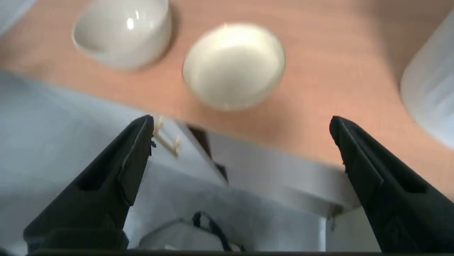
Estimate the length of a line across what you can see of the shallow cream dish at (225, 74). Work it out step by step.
True size ~ 14.2 cm
Edge pixels: (200, 100), (269, 31)
Apparent size = sqrt((269 - 200)**2 + (100 - 31)**2) = 98 px
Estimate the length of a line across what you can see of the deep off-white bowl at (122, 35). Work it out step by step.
True size ~ 14.2 cm
Edge pixels: (73, 35), (170, 35)
Apparent size = 170 - 73 = 97 px
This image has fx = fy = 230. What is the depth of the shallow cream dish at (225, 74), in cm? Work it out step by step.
Distance from the camera = focal length * true size / apparent size = 230 * 14.2 / 98 = 33.3 cm
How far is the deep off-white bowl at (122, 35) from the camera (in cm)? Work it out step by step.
Distance from the camera = focal length * true size / apparent size = 230 * 14.2 / 97 = 33.7 cm
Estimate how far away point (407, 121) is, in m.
0.261
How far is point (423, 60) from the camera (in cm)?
22.8
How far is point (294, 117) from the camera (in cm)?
28.8
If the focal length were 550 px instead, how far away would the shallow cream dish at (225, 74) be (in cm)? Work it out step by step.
Distance from the camera = focal length * true size / apparent size = 550 * 14.2 / 98 = 79.7 cm
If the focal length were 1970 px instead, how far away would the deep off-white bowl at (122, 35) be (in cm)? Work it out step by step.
Distance from the camera = focal length * true size / apparent size = 1970 * 14.2 / 97 = 288.4 cm
